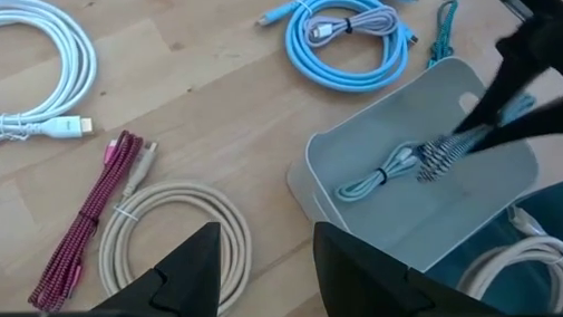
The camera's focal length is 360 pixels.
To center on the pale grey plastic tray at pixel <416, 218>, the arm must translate right.
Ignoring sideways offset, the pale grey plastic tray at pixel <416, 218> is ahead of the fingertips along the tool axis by 24.2 centimeters.
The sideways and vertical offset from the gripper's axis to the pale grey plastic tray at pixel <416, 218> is 18.2 centimeters right and 12.0 centimeters down.
